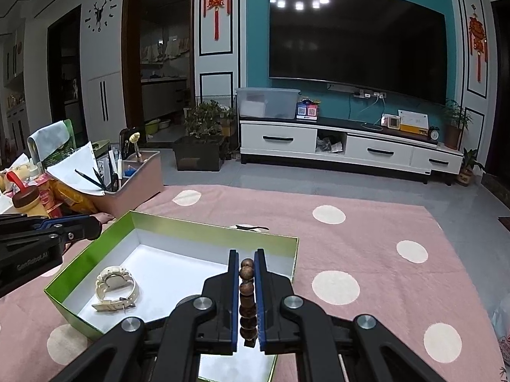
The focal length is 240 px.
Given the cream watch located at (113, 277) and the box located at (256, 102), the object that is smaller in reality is the cream watch.
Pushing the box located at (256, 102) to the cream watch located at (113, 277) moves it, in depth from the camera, closer
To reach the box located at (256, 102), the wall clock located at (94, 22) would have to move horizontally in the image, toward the right.
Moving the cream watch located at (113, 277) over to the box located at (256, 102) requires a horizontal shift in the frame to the right.
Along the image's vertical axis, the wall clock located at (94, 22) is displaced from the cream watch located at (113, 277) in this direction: up.
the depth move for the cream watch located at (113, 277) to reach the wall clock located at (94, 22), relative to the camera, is farther
